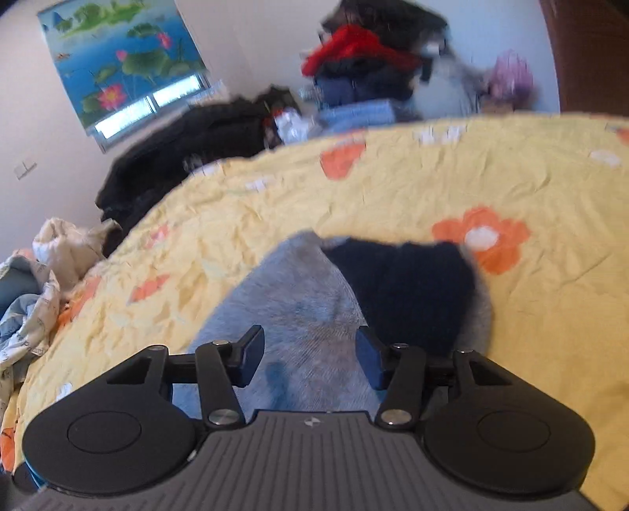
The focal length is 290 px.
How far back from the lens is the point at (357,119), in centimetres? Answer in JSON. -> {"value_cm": 78.6}
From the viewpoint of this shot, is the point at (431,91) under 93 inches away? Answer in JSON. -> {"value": true}
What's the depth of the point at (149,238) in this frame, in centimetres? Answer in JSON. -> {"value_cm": 59.8}
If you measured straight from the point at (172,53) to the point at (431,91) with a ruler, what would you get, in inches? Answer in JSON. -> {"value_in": 83.3}
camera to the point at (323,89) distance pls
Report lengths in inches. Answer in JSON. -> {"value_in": 59.1}
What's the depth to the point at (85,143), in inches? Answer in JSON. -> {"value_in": 59.8}
